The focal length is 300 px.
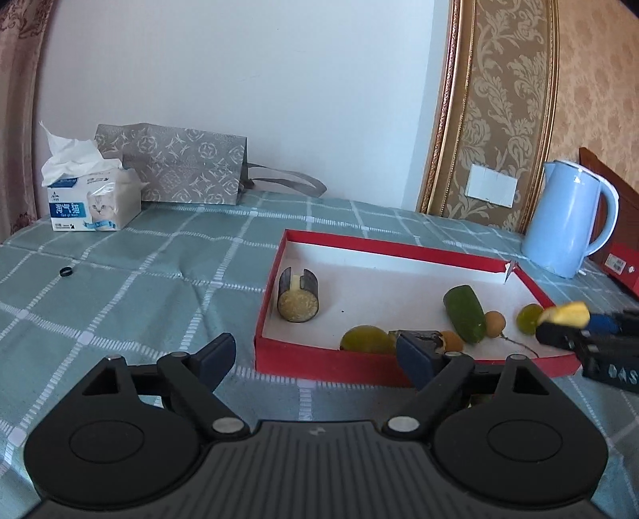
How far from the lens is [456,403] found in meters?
0.07

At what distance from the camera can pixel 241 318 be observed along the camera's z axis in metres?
0.24

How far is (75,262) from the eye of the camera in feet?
0.86

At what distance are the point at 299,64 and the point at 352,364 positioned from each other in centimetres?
73.0

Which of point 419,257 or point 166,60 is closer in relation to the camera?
point 419,257

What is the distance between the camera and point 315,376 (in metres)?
0.19

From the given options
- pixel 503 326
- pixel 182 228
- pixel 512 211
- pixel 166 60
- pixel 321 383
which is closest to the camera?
pixel 321 383

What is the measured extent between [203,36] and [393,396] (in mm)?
863

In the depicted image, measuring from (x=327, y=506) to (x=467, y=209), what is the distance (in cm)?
82.8

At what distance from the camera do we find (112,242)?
316mm

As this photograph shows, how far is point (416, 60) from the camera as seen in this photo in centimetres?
63.2

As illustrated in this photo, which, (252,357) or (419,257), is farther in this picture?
(419,257)

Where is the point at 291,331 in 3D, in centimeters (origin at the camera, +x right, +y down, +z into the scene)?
(-2.0, 5.3, 23.3)

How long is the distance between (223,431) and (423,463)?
4.3 centimetres

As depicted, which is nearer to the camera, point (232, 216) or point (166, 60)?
point (232, 216)

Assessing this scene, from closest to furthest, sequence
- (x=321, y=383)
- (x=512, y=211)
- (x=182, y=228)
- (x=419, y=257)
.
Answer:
(x=321, y=383) → (x=419, y=257) → (x=182, y=228) → (x=512, y=211)

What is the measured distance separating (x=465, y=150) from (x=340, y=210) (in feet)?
1.33

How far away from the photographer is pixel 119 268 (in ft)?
0.88

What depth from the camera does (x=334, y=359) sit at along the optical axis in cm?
17.9

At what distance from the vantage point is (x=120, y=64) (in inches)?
22.31

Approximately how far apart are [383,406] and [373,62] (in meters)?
0.78

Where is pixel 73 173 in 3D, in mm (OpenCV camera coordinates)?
(-340, -128, 300)

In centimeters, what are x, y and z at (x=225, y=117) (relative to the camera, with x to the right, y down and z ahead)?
(-23.6, -38.2, 68.1)
